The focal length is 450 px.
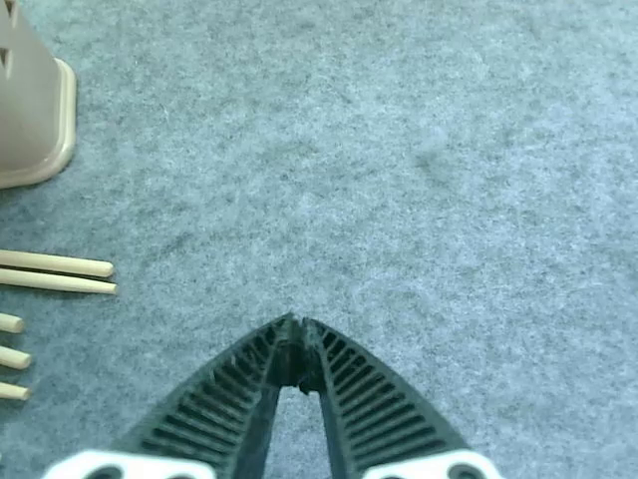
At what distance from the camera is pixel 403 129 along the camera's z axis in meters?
0.21

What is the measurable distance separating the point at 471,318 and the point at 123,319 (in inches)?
5.19

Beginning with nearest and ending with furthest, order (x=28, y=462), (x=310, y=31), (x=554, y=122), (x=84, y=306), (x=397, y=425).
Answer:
(x=397, y=425), (x=28, y=462), (x=84, y=306), (x=554, y=122), (x=310, y=31)

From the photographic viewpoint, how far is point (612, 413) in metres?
0.16

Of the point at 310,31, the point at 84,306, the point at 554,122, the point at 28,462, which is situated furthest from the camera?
the point at 310,31

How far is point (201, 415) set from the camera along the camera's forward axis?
0.09m

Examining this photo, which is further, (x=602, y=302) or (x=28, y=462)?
(x=602, y=302)

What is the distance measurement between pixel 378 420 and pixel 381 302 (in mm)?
89

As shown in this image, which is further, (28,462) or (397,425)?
(28,462)

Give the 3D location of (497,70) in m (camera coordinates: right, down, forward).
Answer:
(0.085, -0.086, 0.229)

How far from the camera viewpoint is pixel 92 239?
184mm

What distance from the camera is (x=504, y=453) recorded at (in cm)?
15.3

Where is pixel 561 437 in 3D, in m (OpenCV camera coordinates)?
(0.080, 0.068, 0.155)

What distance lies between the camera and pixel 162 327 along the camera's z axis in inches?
6.63

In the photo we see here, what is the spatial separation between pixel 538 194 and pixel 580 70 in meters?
0.08

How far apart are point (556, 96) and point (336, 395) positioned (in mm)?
198

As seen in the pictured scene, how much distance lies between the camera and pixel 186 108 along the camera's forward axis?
214mm

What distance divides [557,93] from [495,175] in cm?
6.3

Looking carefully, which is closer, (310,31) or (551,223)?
(551,223)

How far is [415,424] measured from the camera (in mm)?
85

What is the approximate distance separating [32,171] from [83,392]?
9.7 cm

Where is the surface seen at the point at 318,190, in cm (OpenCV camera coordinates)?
(-0.5, -2.2, 19.5)

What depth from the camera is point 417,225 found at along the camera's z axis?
0.620 ft
